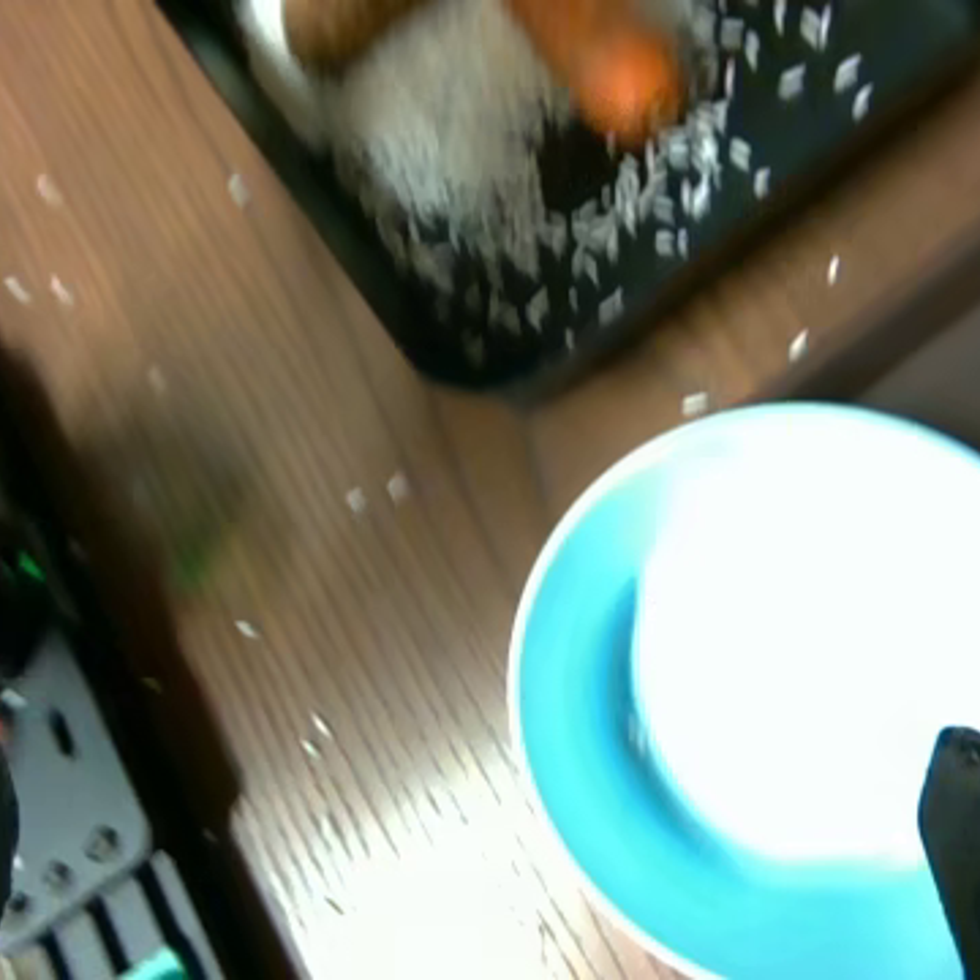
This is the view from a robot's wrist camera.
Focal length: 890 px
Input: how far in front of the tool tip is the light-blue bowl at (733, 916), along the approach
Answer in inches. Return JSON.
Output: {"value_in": 3}
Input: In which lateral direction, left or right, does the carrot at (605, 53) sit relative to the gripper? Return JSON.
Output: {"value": "right"}
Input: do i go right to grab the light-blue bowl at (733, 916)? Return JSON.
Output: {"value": true}
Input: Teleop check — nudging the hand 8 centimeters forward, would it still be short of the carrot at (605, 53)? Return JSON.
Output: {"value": true}
